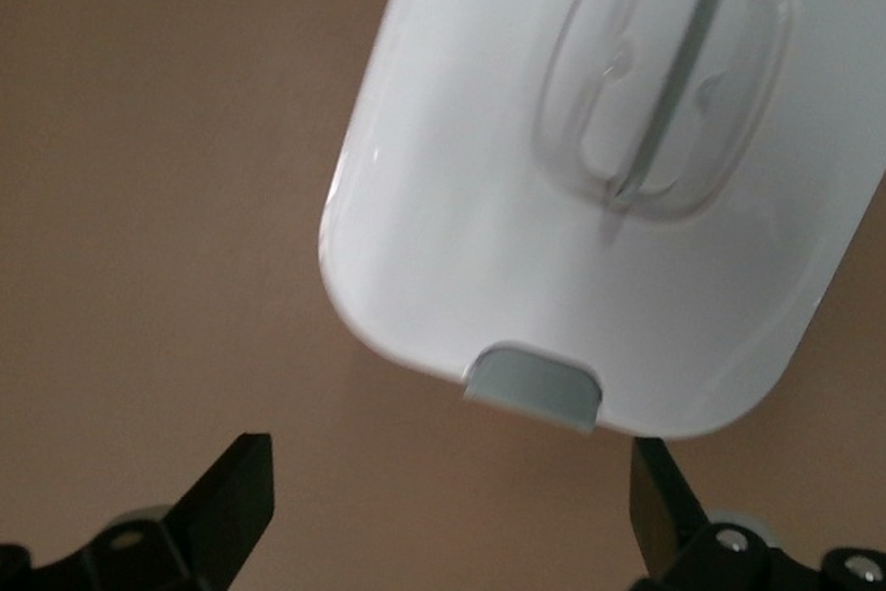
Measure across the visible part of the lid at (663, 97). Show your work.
True span ~ 23.6 cm
Opposite edges: (387, 9), (884, 168)
Span in pixels = sqrt((884 - 387)**2 + (168 - 9)**2) = 522 px
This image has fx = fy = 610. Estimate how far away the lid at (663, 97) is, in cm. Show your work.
Depth = focal length * true span / span in pixels = 610 * 23.6 / 522 = 27.6 cm
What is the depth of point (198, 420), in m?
0.441
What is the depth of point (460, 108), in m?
0.260
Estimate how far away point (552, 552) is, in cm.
48.4
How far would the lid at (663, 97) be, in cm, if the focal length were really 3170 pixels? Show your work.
Depth = focal length * true span / span in pixels = 3170 * 23.6 / 522 = 143.3 cm
